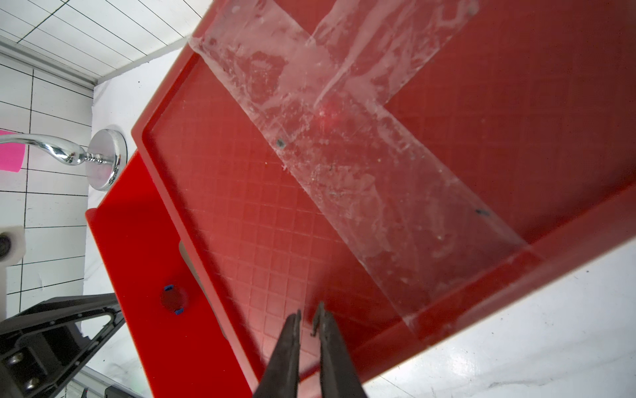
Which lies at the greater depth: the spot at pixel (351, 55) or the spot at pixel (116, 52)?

spot at pixel (116, 52)

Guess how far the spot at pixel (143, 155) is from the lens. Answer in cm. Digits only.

14.9

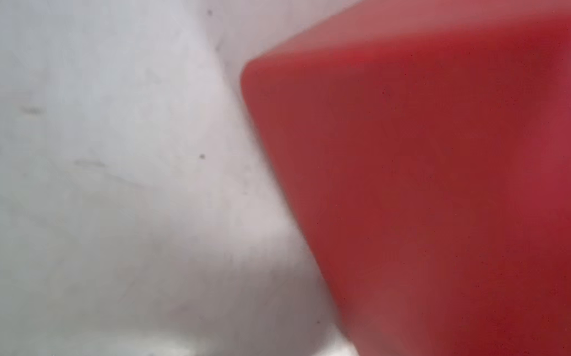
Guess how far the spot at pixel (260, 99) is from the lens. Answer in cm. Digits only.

7.5

